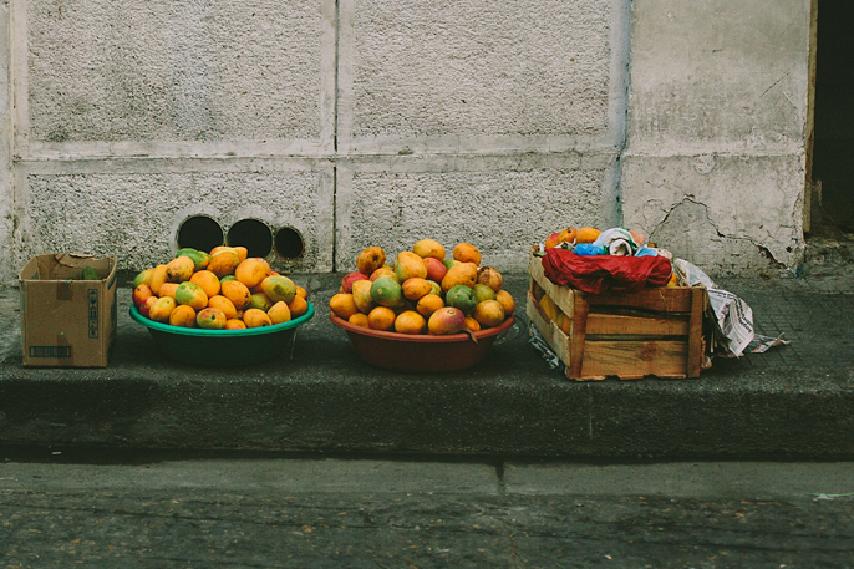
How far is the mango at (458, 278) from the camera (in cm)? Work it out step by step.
Edge pixels: (441, 281), (476, 281)
Real size ~ 14.3 cm
Size in the image = 476 - 441 = 35 px
Focal length ~ 1200 px
Distance = focal length * real size / size in the image = 1200 * 14.3 / 35 = 490.3 cm
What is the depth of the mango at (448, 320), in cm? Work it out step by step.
Edge pixels: (427, 321), (464, 321)
Real size ~ 14.4 cm
Size in the image = 464 - 427 = 37 px
Distance = focal length * real size / size in the image = 1200 * 14.4 / 37 = 467.0 cm
